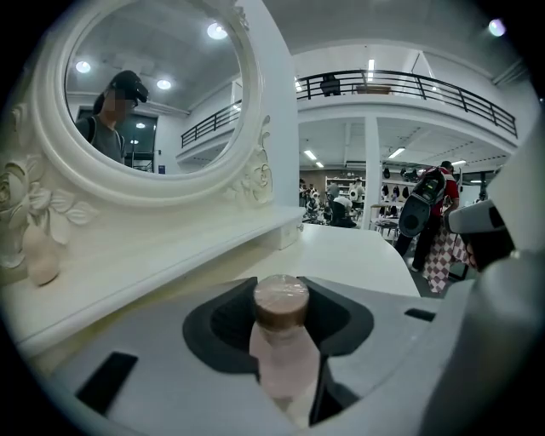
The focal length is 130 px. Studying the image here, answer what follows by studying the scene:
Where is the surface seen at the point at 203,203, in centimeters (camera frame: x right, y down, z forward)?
(-13.8, -2.5, 23.4)

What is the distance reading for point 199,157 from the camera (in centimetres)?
412.8

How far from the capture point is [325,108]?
1996mm

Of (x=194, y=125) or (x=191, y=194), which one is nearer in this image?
(x=191, y=194)

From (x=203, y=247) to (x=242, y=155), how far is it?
25.3 cm

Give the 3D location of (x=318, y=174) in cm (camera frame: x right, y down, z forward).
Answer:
(165.5, -157.5, 448.6)

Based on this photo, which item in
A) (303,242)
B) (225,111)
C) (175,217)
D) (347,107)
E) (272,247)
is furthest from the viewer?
(225,111)

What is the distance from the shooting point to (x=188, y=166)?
14.643 feet

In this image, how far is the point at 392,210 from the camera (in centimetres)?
237.1

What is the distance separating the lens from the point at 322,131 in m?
2.767

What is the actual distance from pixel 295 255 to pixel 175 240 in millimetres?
249

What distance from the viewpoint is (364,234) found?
0.417 m

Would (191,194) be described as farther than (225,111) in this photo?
No

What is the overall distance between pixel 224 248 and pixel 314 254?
0.226 meters

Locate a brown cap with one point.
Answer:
[281,301]

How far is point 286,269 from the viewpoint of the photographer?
24.4 centimetres

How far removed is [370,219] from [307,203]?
101.14 inches

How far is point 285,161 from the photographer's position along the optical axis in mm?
608
